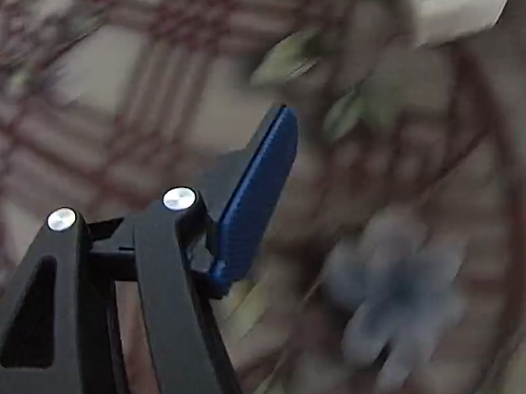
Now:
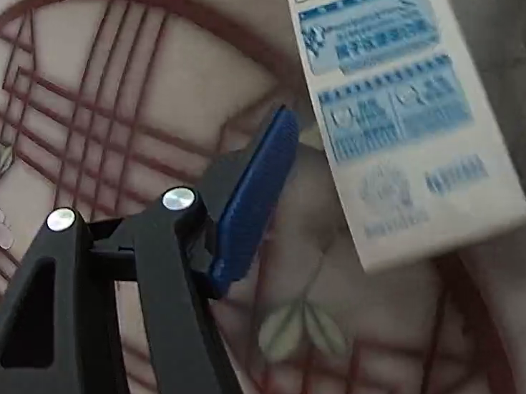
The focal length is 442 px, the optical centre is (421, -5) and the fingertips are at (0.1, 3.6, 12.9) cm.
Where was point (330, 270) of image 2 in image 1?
[382, 63]
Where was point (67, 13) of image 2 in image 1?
out of view
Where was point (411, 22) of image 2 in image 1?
out of view
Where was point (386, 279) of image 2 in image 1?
[420, 67]
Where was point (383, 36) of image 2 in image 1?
out of view
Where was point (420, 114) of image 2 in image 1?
out of view
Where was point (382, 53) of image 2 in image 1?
out of view
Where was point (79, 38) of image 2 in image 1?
out of view
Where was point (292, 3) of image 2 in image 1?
out of view
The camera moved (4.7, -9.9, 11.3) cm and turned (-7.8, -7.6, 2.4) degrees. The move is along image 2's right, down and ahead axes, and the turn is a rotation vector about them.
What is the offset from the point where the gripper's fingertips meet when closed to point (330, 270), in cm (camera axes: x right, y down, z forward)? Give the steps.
Same point in image 1: (382, 63)
Lens distortion: too large to triangulate
Depth by eye ≈ 14.0 cm
Right of the camera ≈ -3.4 cm
Down from the camera ≈ 10.4 cm
Offset = (right, down, depth) − fingertips = (-3.4, 10.4, 14.0) − (0.1, 3.6, 12.9) = (-3.5, 6.8, 1.1) cm
Between the fingers? no
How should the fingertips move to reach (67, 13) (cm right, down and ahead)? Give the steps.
Same point in image 1: out of view, so can't triangulate
Depth by eye ≈ 19.0 cm
Right of the camera ≈ -20.0 cm
Down from the camera ≈ 1.0 cm
Offset = (right, down, depth) − fingertips = (-20.0, 1.0, 19.0) − (0.1, 3.6, 12.9) = (-20.1, -2.6, 6.1) cm
Between the fingers? no
